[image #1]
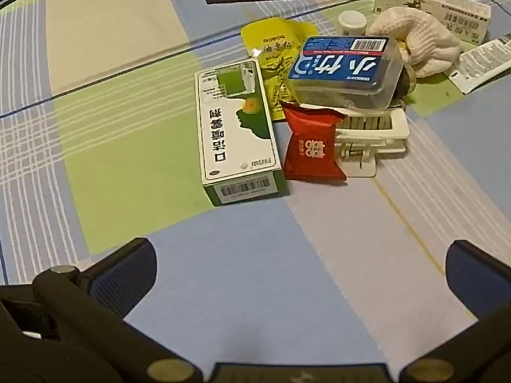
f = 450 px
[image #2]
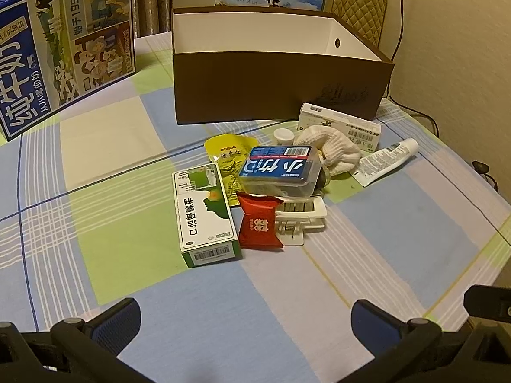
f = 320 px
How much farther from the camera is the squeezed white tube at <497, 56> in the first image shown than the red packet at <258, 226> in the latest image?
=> 11.1 cm.
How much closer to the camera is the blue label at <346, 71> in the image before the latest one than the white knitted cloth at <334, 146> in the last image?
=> 6.0 cm.
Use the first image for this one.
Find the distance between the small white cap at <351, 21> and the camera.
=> About 39.0 cm.
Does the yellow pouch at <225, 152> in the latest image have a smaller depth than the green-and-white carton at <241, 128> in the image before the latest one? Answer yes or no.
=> No.
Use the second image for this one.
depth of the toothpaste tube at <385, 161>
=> About 43.5 cm.
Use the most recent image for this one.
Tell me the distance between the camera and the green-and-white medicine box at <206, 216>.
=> About 32.0 cm.
